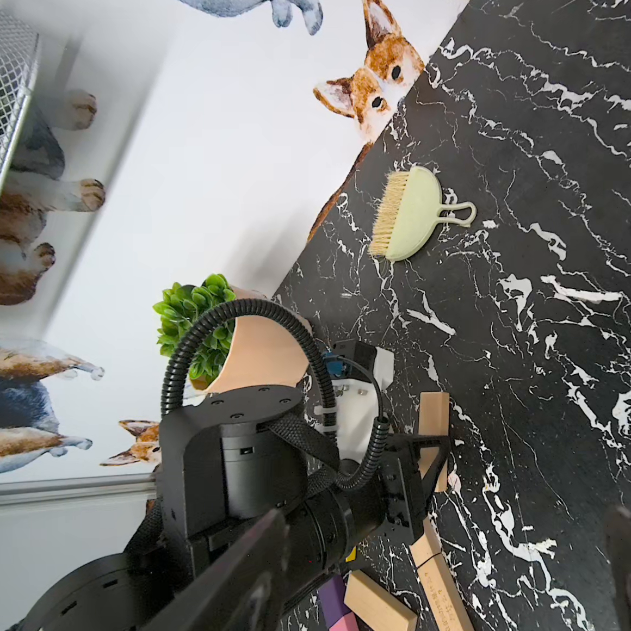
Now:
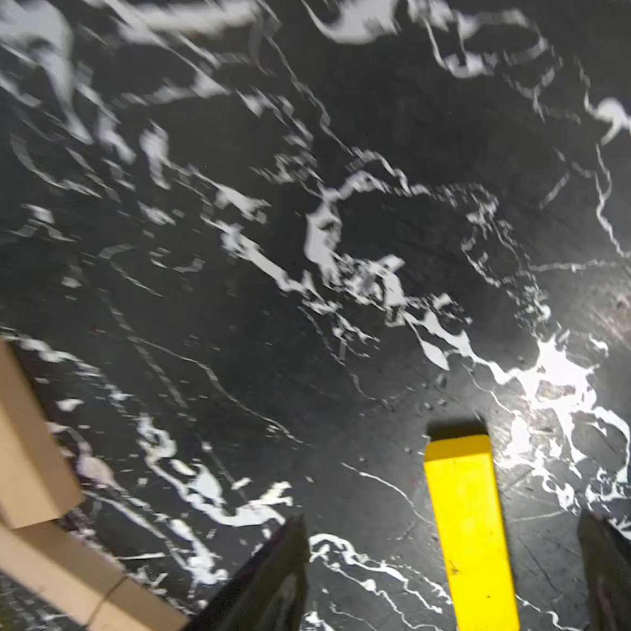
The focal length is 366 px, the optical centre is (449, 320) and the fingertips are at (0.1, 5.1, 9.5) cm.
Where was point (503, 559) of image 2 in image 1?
out of view
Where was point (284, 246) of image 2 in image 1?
[601, 404]
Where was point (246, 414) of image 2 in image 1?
[546, 487]
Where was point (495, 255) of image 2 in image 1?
out of view
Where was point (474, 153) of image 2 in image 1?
out of view
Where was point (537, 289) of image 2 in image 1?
out of view
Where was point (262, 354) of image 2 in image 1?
[568, 456]
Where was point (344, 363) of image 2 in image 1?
[617, 482]
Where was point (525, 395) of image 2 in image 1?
out of view
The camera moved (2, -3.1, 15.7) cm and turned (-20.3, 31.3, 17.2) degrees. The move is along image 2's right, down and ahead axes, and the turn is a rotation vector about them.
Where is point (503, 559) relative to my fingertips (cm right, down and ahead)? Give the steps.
Same point in image 1: out of view, so can't triangulate
Estimated depth: about 16.8 cm
Right of the camera: about 2.5 cm
Down from the camera: about 10.3 cm
From the fingertips = (right, down, depth) - fingertips = (2.5, 10.3, 16.8) - (0.1, 5.1, 9.5) = (2.4, 5.2, 7.3) cm
Is that point where the fingertips would close? no
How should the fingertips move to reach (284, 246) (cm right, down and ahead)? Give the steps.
Same point in image 1: (601, 404)
Lens distortion: small
With the camera's turn undone = (601, 404) rotated by (20.3, -31.3, -17.2) degrees = (391, 254)
Disparity in x = 391 - 284 = 107 px
Pixels from centre = 391 - 449 = -58 px
Depth = (focal length * move right - pixels from centre * move ahead) / disparity = (366 * 2 - (-58) * 15.7) / 107 = (732 - (-910.6)) / 107 = 1642.6 / 107 = 15.4 cm
Right of the camera: about -6.9 cm
Down from the camera: about -2.9 cm
From the fingertips = (right, down, depth) - fingertips = (-6.9, -2.9, 15.4) - (0.1, 5.1, 9.5) = (-7.0, -8.0, 5.9) cm
Is that point where the fingertips would close? no
